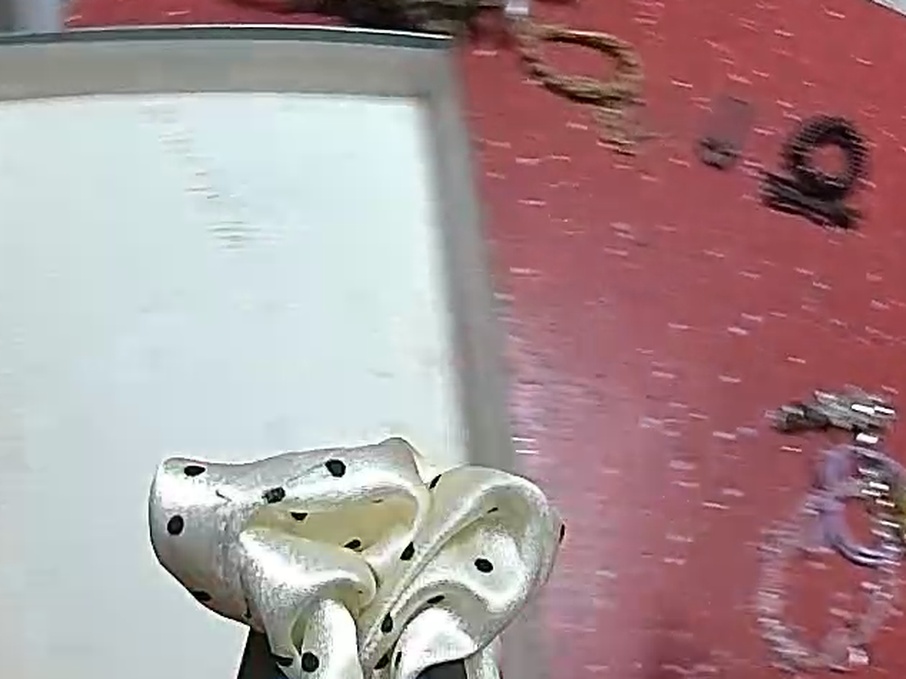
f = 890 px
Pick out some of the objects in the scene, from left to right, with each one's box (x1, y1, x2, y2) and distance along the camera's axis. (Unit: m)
- black hair clip: [697, 94, 753, 169], 0.384 m
- black hair clip: [763, 116, 867, 229], 0.382 m

